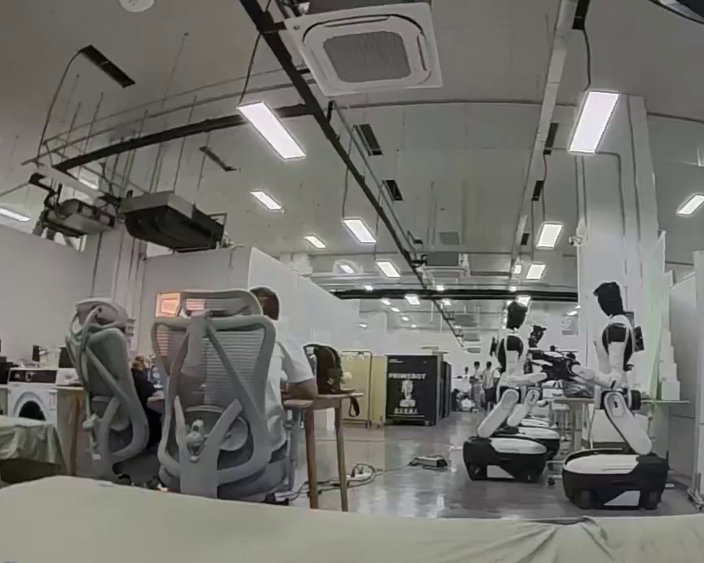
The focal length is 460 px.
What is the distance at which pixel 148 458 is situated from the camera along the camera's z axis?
1894 millimetres

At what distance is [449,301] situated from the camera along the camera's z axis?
7.79 metres

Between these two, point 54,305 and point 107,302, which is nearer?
point 107,302

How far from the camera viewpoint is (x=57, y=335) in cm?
626.4

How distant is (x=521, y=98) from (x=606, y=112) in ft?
7.86

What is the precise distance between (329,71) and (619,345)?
2.99 metres

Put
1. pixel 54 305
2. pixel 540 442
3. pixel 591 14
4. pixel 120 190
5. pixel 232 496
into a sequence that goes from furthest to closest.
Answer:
1. pixel 120 190
2. pixel 54 305
3. pixel 591 14
4. pixel 540 442
5. pixel 232 496

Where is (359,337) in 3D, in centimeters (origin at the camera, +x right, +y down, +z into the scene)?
(12.3, 98.2, 819.7)

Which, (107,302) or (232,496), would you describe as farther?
(107,302)

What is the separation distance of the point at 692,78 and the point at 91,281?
364.56 inches

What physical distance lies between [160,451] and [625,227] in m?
5.94

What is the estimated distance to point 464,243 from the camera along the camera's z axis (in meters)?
8.17

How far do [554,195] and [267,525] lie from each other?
701.6 centimetres

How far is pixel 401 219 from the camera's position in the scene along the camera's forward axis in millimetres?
8348

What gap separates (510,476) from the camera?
3.39m

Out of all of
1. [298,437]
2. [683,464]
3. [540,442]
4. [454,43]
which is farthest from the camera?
[454,43]

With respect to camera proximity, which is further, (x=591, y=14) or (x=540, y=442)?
(x=591, y=14)

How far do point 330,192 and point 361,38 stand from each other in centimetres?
481.2

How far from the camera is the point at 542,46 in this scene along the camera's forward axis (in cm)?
489.4

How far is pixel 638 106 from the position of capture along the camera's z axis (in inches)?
220.14

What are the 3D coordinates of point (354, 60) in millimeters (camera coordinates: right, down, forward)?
(-54, -1722, 3447)

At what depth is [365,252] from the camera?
835.8 cm

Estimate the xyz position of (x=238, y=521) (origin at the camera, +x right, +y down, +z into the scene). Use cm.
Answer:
(-27.6, 51.3, 93.2)
